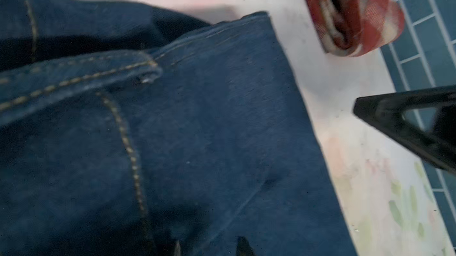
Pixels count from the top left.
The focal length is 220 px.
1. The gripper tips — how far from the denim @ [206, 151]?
About 4.0 cm.
